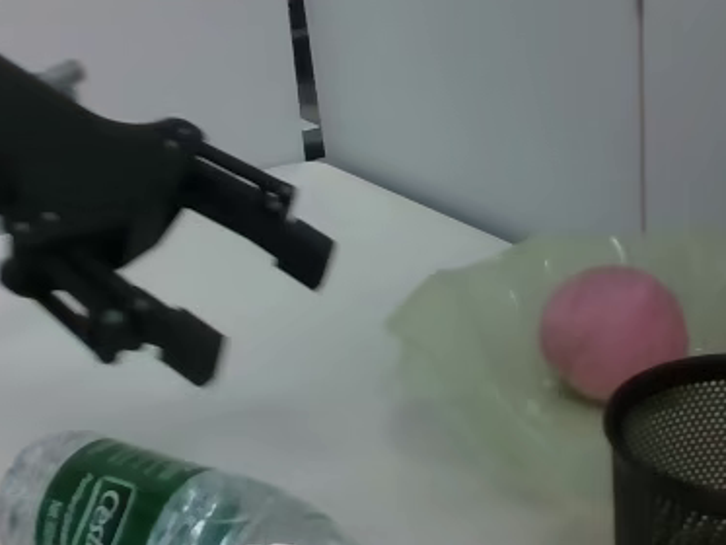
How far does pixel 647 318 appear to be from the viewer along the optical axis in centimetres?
53.0

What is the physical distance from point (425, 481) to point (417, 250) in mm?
281

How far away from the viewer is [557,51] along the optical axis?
0.686 metres

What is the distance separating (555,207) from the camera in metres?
0.733

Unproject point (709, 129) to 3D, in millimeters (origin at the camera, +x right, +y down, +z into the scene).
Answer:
(172, -71, 597)

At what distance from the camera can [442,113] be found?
2.686 feet

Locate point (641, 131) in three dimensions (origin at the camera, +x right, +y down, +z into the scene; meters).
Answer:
(0.149, -0.076, 0.642)

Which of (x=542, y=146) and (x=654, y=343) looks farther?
(x=542, y=146)

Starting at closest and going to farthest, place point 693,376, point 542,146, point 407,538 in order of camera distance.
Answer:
point 693,376, point 407,538, point 542,146

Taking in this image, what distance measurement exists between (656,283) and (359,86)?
1.380ft

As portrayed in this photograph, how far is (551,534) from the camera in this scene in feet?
1.552

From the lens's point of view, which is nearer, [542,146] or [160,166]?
[160,166]

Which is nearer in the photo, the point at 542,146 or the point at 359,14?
the point at 542,146

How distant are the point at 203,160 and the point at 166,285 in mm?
321

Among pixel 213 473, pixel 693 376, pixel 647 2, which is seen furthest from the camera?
pixel 647 2

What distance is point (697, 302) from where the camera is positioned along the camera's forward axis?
582 millimetres

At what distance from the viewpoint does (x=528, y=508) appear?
0.491 m

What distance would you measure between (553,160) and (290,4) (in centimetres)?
32.9

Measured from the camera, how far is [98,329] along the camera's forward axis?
406 millimetres

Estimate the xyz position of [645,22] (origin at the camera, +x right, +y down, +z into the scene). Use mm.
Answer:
(145, -129, 615)

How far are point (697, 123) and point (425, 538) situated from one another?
0.864 feet

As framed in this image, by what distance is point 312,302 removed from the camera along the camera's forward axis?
0.712 m

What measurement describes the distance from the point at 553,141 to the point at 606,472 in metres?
0.280
